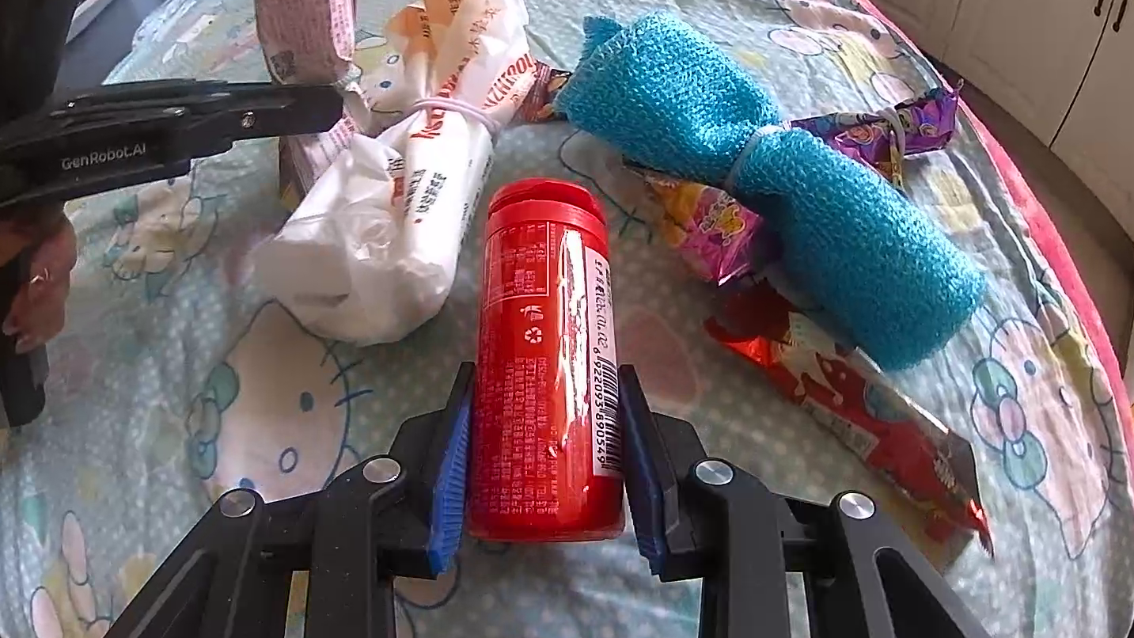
I'd like to know the width of the red cylindrical plastic canister. Reply in plain English.

Approximately 3.2 cm.

Which of these two is further from the camera: the red cylindrical plastic canister, the rolled blue knitted cloth? Reply in plain English.

Looks like the rolled blue knitted cloth.

Let me check the distance from the white printed plastic bag at column 407, row 182 to the red cylindrical plastic canister at column 548, row 357. Reply in plain English.

approx 6.5 cm

